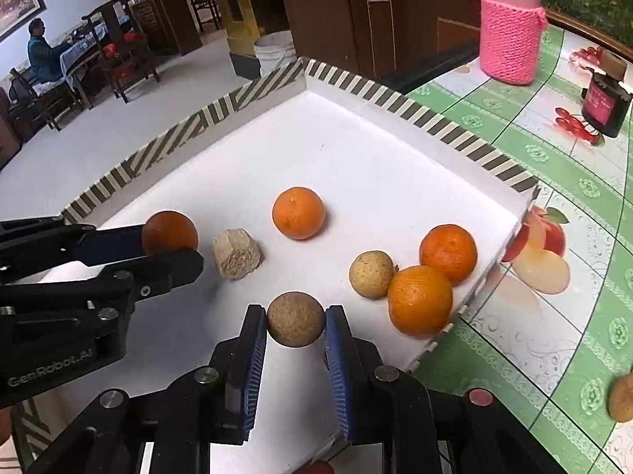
> To bring the pale brown ball-shaped fruit at (370, 274) to the beige rough chunk, should the robot move it toward the left or the right side of the image?
left
> Is the width of the beige rough chunk larger than 0.6 inches?
yes
> Answer farther or closer: relative to the camera, which way must the small tan round fruit at (295, 319) move to reach the beige rough chunk?
farther
